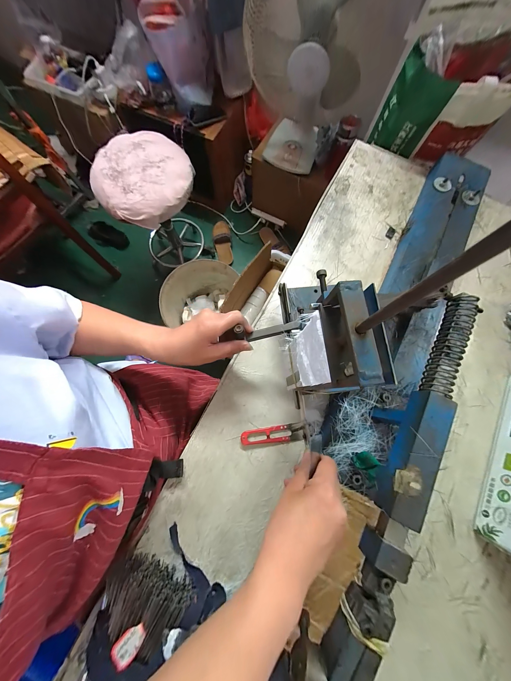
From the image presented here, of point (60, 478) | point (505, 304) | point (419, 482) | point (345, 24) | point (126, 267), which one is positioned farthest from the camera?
point (126, 267)

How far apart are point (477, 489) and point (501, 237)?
0.498 meters

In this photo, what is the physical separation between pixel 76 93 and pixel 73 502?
155.1 centimetres

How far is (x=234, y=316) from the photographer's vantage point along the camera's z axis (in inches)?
11.26

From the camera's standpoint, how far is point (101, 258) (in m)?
1.048

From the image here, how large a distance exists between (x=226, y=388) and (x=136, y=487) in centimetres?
17.4

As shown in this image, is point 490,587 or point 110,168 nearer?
point 490,587

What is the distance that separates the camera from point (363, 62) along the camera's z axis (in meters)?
0.831

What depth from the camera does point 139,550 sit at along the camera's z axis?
32.2 centimetres

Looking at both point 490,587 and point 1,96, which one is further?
point 1,96

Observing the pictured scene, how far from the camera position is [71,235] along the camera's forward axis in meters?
0.920

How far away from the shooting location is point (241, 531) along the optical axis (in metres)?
0.333

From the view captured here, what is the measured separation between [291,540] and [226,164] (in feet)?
4.953

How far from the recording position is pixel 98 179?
69.7 cm

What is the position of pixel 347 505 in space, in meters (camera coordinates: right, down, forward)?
(0.127, 0.226, 0.302)

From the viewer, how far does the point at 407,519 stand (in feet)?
0.674

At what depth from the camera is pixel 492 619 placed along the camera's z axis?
0.315 m

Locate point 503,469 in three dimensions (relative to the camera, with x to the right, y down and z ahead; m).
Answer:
(0.382, 0.200, 0.340)

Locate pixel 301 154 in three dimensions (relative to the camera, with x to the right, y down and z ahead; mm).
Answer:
(197, -805, 953)

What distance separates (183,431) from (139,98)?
1.327 meters

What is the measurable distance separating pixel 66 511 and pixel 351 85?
135.1 centimetres

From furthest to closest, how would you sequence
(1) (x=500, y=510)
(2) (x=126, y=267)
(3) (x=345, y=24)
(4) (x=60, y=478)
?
(2) (x=126, y=267)
(3) (x=345, y=24)
(1) (x=500, y=510)
(4) (x=60, y=478)

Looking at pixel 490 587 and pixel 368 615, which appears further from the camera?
pixel 490 587
